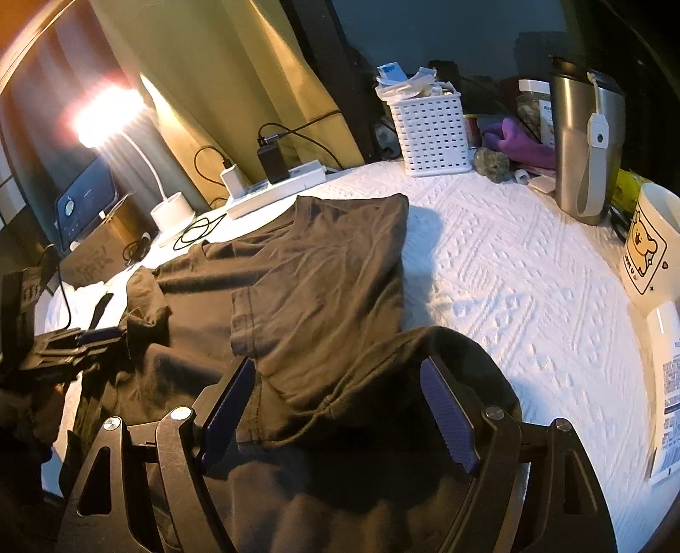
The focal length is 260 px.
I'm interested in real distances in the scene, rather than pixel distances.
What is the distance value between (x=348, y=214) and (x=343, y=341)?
173 millimetres

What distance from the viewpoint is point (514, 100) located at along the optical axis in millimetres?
238

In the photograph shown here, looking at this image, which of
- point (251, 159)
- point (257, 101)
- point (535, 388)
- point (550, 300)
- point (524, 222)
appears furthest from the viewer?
point (251, 159)

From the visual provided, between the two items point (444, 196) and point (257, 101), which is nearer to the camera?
point (444, 196)

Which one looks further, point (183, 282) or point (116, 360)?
point (183, 282)

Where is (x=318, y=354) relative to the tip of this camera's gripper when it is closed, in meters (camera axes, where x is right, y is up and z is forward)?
(-0.013, -0.004, 0.039)

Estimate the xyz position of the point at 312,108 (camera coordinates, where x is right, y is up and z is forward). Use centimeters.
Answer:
(-4.0, 28.9, 34.0)

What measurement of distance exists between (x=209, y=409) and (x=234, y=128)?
47.3 centimetres

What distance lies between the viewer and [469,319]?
16.6cm

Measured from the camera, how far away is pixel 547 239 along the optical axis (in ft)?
0.599

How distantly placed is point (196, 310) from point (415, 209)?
0.274 metres

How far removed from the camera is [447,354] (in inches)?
5.01

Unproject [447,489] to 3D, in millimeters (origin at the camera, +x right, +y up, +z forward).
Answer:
(55, -99, 94)

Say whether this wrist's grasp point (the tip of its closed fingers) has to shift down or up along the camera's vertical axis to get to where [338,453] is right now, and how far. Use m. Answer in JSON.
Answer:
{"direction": "down", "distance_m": 0.053}

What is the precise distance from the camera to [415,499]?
0.098m

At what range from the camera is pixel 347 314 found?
183mm

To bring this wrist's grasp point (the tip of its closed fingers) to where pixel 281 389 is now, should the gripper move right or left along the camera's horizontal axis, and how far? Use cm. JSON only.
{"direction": "left", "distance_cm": 3.7}

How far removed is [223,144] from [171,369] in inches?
15.62

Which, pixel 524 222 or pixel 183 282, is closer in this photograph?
pixel 524 222

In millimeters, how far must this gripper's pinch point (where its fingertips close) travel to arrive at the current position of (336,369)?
24

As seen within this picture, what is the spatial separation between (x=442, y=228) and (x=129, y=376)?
37.7 centimetres

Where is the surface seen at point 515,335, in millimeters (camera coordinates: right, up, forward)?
(118, -29, 143)

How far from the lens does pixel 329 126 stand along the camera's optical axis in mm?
366

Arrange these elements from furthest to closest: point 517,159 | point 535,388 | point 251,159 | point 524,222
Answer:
point 251,159 → point 517,159 → point 524,222 → point 535,388

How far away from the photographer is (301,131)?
38.1 cm

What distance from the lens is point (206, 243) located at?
0.368 meters
